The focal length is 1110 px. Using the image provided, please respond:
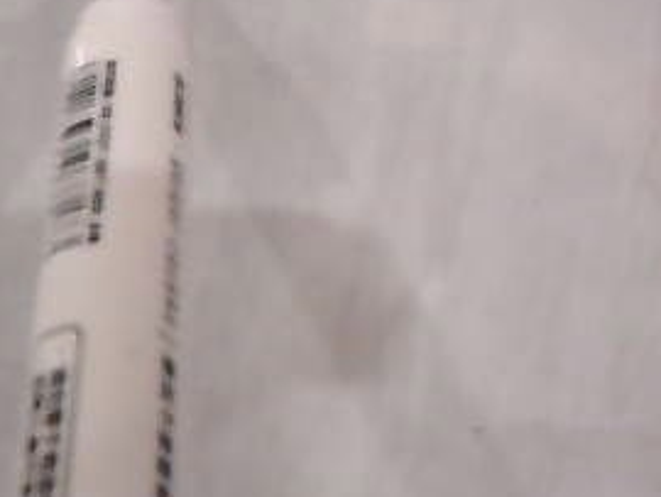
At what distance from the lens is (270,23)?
0.487 ft

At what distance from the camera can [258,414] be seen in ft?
0.568

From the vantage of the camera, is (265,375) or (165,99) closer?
(165,99)

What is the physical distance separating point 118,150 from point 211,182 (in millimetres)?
51

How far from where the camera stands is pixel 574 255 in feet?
0.544

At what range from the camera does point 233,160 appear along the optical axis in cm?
15.6

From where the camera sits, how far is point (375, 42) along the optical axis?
151mm

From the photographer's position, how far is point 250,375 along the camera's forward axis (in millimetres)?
170

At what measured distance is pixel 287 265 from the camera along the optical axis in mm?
163

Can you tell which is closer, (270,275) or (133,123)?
(133,123)

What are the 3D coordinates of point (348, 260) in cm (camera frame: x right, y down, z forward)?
(0.3, 0.2, 16.4)

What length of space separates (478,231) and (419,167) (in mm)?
13

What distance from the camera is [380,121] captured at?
15.5 cm

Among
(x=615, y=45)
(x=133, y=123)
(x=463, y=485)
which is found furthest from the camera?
(x=463, y=485)

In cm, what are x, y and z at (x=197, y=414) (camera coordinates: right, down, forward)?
(-2.1, 2.6, 17.2)

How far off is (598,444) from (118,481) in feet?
0.348

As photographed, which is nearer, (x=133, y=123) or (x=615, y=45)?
(x=133, y=123)

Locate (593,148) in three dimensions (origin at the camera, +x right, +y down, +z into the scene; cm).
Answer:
(3.6, -1.4, 16.0)

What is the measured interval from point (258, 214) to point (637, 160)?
0.053 m

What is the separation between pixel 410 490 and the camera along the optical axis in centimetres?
18.1

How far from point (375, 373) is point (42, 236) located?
54 mm

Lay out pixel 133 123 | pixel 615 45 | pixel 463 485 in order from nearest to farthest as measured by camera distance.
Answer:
1. pixel 133 123
2. pixel 615 45
3. pixel 463 485
